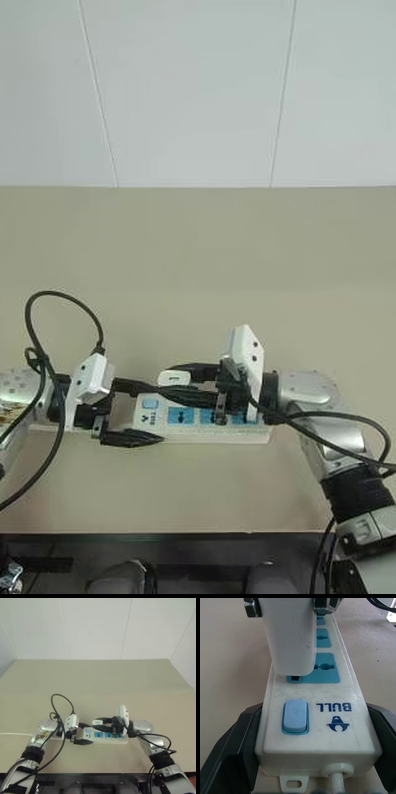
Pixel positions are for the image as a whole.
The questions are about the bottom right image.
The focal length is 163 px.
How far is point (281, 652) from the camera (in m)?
0.08
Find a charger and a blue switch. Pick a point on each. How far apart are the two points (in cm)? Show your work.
Charger: at (289, 634), depth ≈ 7.4 cm
Blue switch: at (295, 716), depth ≈ 7.6 cm
Offset in the image plane ≈ 3.8 cm
Depth offset = 7.6 − 7.4 = 0.2 cm
Straight-line distance = √(offset in the image plane² + depth offset²) = √(3.8² + 0.2²) = 3.8 cm
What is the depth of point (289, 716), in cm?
7.6
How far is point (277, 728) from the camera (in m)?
0.08
